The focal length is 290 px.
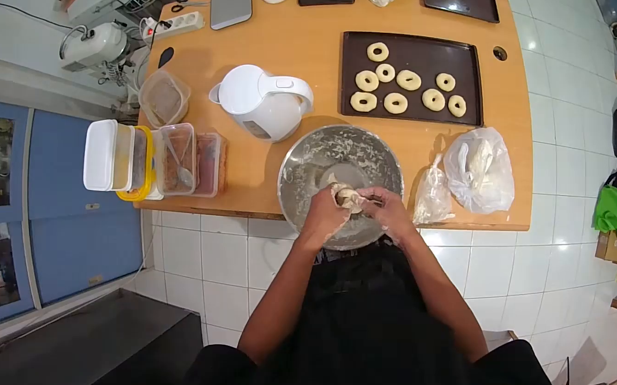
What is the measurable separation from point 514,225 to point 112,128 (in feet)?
3.244

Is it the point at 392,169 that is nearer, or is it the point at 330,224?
the point at 330,224

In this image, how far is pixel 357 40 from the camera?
0.659 meters

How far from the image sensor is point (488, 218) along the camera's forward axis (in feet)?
2.021

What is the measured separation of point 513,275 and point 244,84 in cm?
159.7

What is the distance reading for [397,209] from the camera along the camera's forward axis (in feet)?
1.607

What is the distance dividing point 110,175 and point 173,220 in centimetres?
116.2

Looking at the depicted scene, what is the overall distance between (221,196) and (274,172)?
0.158m

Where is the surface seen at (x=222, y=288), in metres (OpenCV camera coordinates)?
(-0.496, 0.546, 1.510)

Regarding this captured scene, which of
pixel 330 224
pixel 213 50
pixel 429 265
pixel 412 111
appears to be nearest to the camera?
pixel 429 265

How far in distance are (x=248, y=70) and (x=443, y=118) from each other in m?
0.477

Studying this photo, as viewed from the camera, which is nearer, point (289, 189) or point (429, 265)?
point (429, 265)

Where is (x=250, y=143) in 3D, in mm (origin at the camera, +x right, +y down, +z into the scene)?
(-156, -131, 742)

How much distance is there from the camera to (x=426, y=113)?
0.647 metres

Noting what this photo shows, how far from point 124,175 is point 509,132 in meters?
0.951

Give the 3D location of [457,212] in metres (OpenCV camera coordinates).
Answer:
(0.372, 0.049, 0.639)

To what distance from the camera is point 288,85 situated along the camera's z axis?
0.497 m

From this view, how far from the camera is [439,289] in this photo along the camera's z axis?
1.310ft

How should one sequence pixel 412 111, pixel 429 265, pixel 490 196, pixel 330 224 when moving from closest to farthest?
pixel 429 265, pixel 330 224, pixel 490 196, pixel 412 111

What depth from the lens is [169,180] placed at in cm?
65.7

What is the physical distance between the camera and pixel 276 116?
61.5cm

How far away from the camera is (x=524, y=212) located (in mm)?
597

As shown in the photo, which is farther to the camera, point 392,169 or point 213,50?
point 213,50
